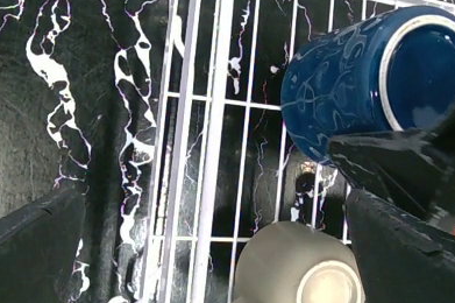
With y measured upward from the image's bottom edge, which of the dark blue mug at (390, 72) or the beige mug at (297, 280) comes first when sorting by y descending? The dark blue mug
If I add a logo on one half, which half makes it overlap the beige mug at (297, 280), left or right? Right
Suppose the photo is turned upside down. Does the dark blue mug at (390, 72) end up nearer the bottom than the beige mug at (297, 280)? Yes
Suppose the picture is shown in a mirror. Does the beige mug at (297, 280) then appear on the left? Yes
